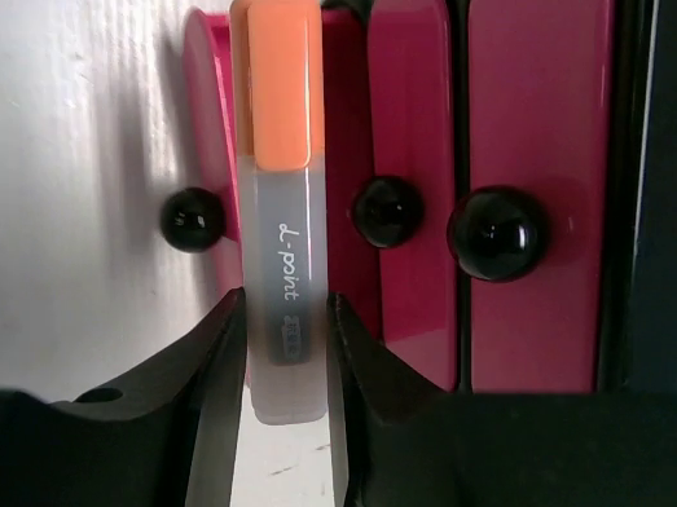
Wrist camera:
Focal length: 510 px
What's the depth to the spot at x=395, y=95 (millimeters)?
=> 208 millimetres
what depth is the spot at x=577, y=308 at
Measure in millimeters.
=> 152 millimetres
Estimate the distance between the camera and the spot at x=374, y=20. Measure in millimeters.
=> 211 millimetres
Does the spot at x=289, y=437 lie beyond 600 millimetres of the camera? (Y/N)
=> N
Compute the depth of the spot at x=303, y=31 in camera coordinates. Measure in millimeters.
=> 123 millimetres
